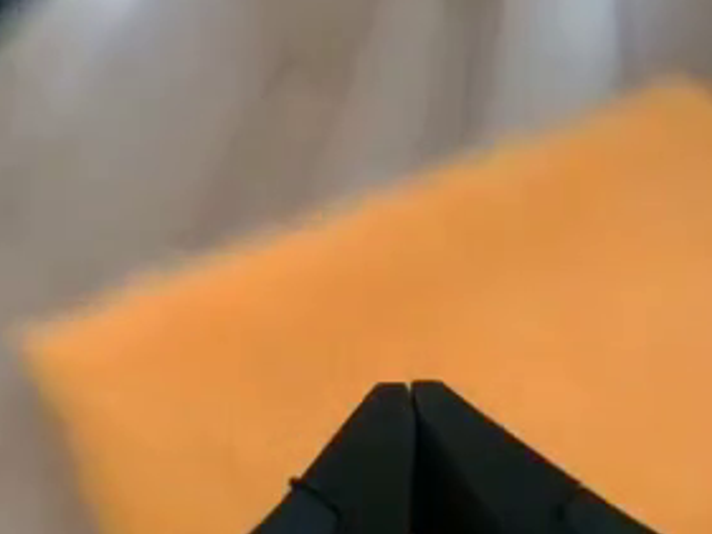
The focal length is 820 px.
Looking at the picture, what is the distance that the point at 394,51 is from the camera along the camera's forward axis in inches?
11.45

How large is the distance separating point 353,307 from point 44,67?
0.16 metres

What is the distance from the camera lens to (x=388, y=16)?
0.31m

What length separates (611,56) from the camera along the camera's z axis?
29.0 cm

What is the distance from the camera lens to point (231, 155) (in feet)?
0.81

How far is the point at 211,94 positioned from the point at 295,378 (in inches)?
4.78

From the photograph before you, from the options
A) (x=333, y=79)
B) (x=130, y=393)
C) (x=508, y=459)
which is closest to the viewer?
(x=508, y=459)

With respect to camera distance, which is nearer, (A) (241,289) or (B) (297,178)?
(A) (241,289)

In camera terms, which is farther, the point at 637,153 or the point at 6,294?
the point at 637,153

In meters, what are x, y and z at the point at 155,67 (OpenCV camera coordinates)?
(-0.070, -0.069, 0.283)

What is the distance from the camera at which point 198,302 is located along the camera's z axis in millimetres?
204

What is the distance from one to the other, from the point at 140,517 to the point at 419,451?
0.10 metres

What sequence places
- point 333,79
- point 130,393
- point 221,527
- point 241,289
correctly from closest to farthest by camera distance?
point 221,527
point 130,393
point 241,289
point 333,79

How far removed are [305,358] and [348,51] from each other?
0.454 ft

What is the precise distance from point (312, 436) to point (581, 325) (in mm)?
71

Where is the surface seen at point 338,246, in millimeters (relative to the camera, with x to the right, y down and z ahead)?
(-5, -5, 218)

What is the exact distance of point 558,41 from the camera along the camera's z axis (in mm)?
297

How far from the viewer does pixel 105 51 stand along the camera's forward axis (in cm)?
29.0

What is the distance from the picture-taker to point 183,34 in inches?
11.75

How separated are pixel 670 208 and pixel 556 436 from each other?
0.277 ft

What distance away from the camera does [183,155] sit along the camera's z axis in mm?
248

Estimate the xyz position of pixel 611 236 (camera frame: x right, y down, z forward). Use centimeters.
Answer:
(6.8, -0.8, 22.1)

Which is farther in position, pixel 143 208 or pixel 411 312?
pixel 143 208
